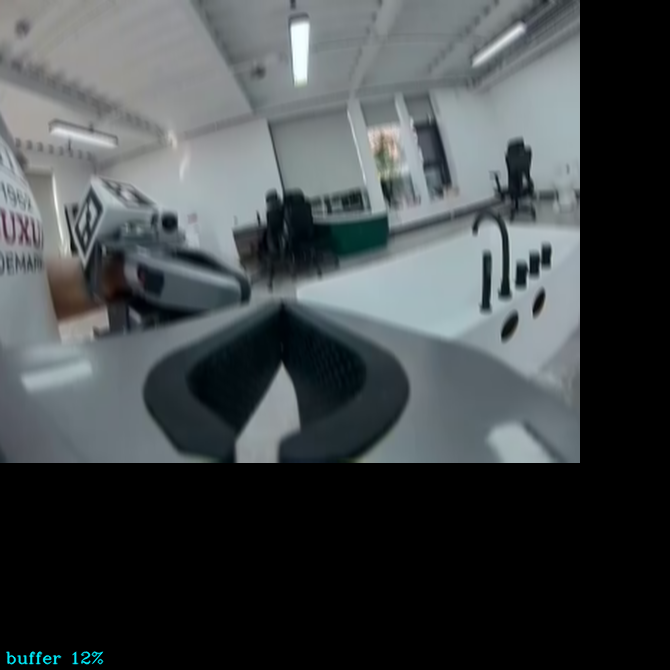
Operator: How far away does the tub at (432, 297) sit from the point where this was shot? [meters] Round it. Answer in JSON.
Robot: {"result_m": 1.2}
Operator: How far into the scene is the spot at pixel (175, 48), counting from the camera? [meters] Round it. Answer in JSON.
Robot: {"result_m": 1.6}
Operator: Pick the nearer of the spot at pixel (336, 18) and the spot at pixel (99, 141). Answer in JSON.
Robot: {"result": "spot at pixel (336, 18)"}
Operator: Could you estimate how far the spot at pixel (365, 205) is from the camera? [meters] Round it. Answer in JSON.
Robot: {"result_m": 4.0}
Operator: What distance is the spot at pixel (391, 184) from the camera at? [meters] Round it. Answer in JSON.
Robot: {"result_m": 3.9}
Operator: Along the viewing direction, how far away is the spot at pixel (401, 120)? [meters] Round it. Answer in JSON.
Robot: {"result_m": 3.6}
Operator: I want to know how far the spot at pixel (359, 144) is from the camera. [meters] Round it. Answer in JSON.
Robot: {"result_m": 3.8}
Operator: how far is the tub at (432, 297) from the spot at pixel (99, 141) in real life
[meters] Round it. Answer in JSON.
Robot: {"result_m": 4.4}
